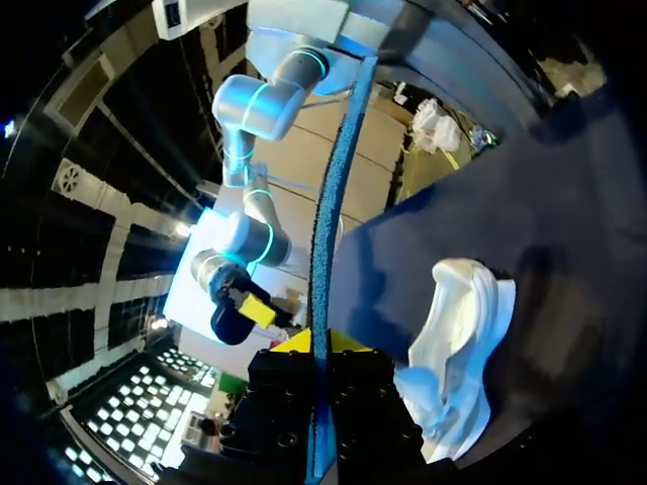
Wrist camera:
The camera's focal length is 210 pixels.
Distance between point column 163, row 180 and point column 389, row 102 please
Measure in feet.
approx. 16.6 feet
Distance between point column 377, row 125 and point column 162, row 331 please
Measure in feet.
approx. 25.7 feet
Distance between point column 402, row 316 and point column 238, row 206 please
Measure in feet.
approx. 6.7 feet
